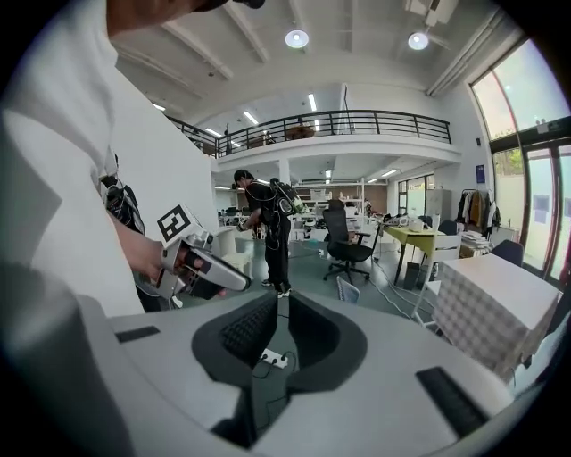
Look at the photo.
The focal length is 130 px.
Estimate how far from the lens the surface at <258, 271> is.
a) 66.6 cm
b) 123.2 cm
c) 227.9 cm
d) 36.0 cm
c
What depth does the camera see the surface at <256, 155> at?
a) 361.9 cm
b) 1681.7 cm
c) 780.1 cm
a
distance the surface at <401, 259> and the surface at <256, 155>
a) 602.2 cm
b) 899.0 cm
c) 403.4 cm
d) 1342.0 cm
c
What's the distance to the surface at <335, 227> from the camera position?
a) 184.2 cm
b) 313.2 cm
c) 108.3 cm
a
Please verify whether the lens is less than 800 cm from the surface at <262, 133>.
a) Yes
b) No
a
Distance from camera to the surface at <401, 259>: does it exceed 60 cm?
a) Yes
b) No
a
